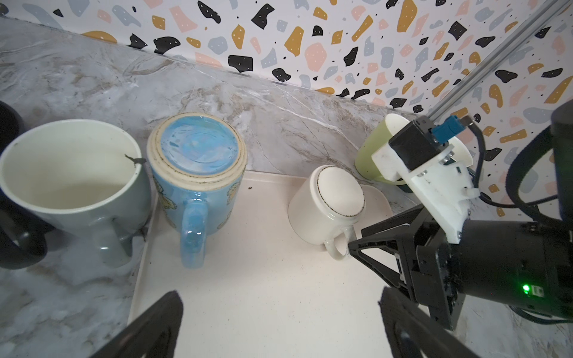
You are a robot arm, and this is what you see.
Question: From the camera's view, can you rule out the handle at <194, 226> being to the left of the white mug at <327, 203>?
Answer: no

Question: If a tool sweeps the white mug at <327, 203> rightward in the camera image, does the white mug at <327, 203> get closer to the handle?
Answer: no

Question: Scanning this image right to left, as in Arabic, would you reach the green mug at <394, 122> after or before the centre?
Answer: before

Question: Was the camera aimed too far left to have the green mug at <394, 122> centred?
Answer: yes

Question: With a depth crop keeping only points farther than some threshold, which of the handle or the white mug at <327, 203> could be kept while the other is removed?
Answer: the white mug

